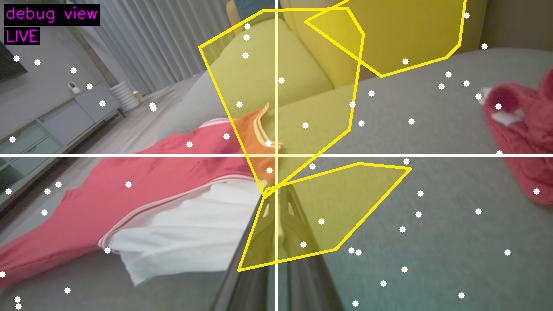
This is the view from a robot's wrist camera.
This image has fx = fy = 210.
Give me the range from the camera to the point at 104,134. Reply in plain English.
About 98.0 inches.
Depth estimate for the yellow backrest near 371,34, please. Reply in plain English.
16.4 inches.
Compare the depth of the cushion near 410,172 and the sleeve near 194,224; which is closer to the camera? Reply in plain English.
I'd say the sleeve.
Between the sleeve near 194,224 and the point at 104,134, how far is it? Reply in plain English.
That's roughly 122.8 inches.
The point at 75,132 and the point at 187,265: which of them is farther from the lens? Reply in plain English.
The point at 75,132 is deeper.
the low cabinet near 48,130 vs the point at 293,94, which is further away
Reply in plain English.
The low cabinet near 48,130 is further.
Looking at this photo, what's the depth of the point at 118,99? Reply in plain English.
The depth is 113.1 inches.
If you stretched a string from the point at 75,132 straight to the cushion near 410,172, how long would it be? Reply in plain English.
Just about 116.1 inches.
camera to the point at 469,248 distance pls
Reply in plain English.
Close to 5.0 inches.
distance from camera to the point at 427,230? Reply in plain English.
The camera is 5.6 inches from the point at 427,230.
